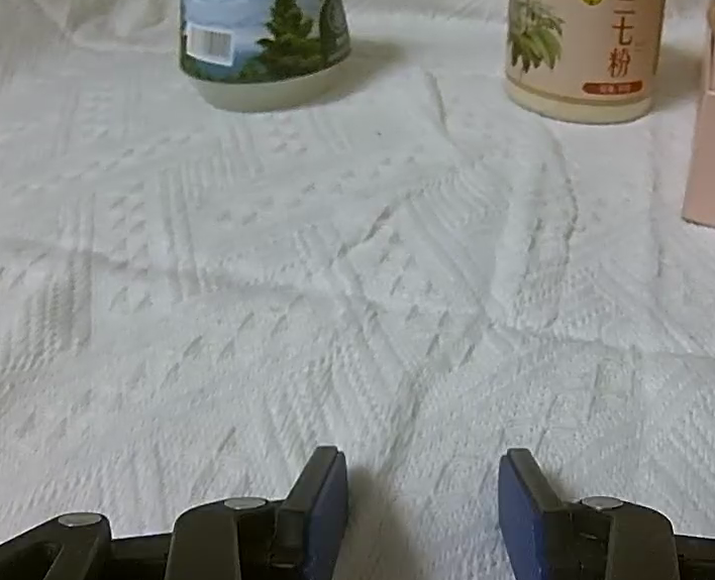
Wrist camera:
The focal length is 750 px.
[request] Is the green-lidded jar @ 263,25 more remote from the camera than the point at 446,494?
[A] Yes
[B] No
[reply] A
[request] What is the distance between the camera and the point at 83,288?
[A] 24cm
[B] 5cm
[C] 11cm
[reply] A
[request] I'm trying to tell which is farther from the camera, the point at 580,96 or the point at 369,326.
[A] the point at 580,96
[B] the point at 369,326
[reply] A
